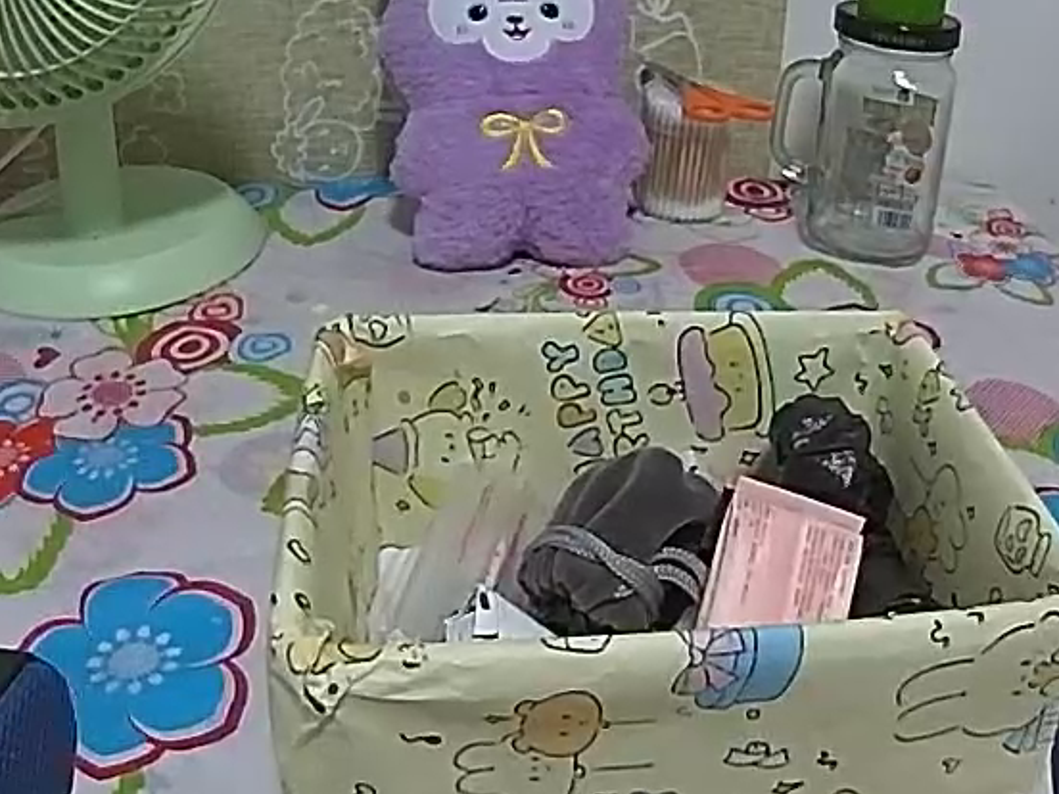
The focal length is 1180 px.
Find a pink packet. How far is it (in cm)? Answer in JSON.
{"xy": [787, 559], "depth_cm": 31.0}
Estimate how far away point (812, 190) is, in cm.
67.3
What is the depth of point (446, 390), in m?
0.38
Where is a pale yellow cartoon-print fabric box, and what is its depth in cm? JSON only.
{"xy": [682, 770], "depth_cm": 26.4}
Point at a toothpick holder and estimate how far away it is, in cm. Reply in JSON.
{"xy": [682, 156], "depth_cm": 68.8}
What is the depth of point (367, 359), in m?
0.37
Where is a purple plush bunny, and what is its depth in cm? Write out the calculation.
Pixel: (518, 89)
Endpoints: (396, 96), (629, 70)
Size in the image = √((629 - 396)² + (96 - 70)²) = 234 px
Real size ≈ 12.9 cm
Depth = focal length × real size / size in the image = 1180 × 12.9 / 234 = 65.1 cm
